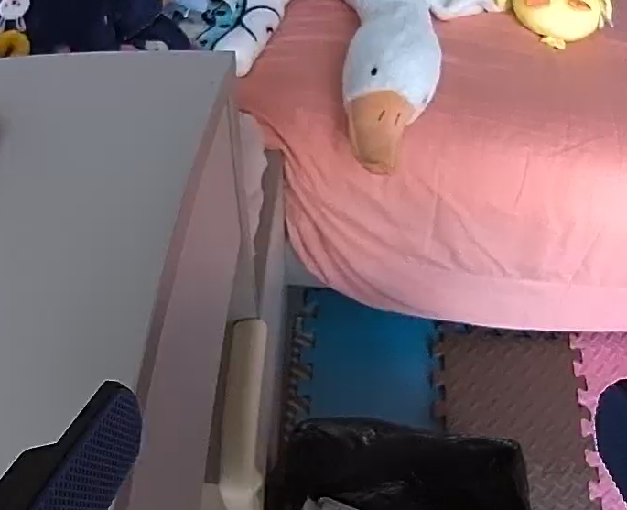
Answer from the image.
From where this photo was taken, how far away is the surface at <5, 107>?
Around 33.2 centimeters
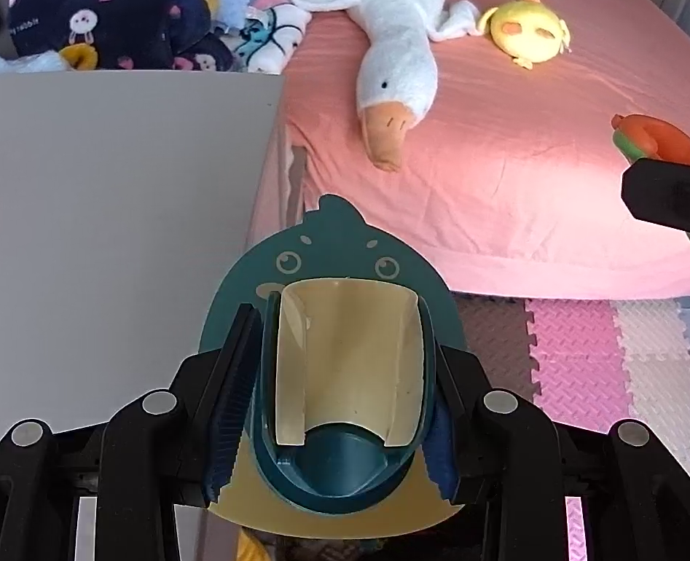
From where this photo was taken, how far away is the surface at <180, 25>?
Around 45.3 centimeters
